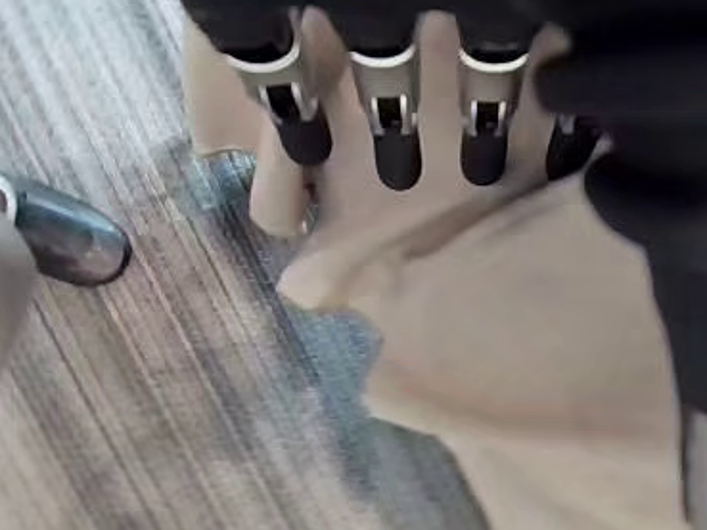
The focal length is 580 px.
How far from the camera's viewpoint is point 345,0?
88 millimetres

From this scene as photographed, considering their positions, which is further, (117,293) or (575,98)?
(117,293)

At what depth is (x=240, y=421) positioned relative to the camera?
507 millimetres

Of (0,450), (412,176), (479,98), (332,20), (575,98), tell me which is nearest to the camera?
(575,98)

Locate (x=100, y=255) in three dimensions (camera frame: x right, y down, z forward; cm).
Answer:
(-19.4, -0.8, 49.6)

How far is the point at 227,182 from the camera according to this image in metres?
0.519

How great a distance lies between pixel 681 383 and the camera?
0.069 metres

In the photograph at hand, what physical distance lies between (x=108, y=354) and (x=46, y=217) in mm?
116

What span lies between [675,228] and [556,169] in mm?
123

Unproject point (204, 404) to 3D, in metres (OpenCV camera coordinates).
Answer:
(-0.119, 0.115, 0.506)

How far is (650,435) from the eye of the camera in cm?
16.9

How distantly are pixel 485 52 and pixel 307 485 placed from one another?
1.499ft

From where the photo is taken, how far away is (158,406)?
1.650ft

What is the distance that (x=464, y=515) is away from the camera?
0.517 meters

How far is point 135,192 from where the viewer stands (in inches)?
20.09

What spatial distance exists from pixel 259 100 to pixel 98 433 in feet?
1.373

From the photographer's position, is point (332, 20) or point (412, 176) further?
point (412, 176)

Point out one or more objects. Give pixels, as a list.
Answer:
- beige bed skirt [535,353]
